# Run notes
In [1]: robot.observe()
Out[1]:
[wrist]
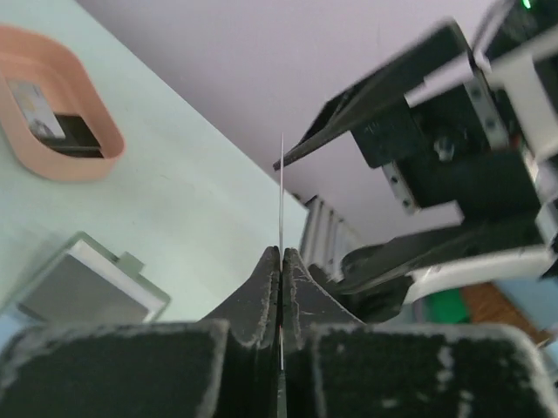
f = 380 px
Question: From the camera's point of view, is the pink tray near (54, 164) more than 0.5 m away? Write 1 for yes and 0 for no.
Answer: 0

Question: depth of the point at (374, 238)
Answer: about 0.82 m

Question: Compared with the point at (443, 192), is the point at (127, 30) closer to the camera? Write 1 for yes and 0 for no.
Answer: 0

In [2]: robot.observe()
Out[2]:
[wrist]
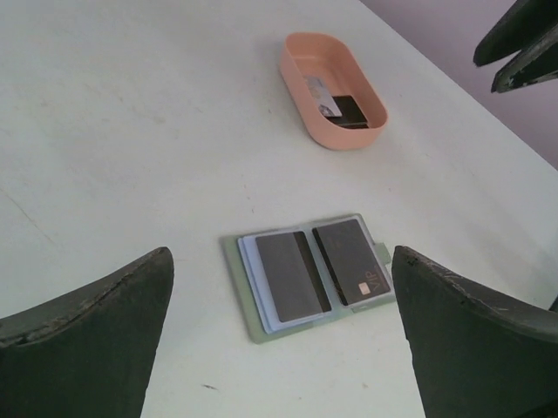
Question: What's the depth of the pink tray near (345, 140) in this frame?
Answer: about 0.45 m

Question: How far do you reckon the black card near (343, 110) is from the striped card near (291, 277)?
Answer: about 0.27 m

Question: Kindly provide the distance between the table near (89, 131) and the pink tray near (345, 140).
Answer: about 0.29 m

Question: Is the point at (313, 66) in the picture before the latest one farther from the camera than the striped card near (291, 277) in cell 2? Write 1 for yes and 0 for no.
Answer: 1

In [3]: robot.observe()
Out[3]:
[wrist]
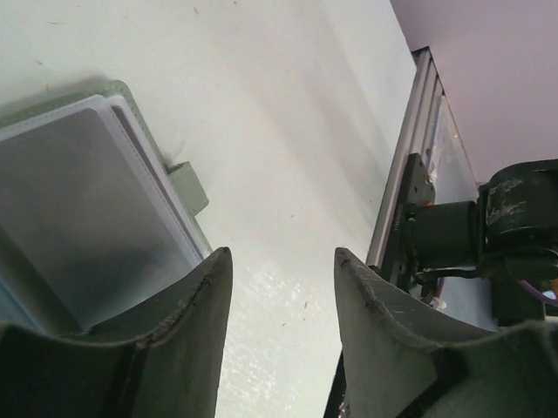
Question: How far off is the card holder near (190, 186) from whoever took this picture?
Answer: about 0.17 m

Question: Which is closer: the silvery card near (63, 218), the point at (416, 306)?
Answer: the point at (416, 306)

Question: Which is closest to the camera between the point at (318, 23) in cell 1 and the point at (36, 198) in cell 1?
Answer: the point at (36, 198) in cell 1

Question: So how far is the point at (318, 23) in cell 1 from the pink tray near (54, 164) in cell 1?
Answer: about 0.47 m

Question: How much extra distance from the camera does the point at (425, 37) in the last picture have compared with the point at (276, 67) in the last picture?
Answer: about 0.28 m

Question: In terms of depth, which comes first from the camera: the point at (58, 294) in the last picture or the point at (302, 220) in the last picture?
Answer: the point at (58, 294) in the last picture

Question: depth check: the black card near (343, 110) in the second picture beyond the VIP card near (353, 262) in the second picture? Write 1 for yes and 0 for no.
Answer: 1

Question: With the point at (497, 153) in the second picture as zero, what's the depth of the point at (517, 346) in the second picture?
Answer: about -0.50 m

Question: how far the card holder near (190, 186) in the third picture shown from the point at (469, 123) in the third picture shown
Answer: about 0.58 m

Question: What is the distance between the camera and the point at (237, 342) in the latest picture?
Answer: about 0.19 m

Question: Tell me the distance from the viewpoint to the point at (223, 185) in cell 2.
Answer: about 0.41 m

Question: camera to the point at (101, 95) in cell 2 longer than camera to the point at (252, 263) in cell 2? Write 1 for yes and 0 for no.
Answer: 1

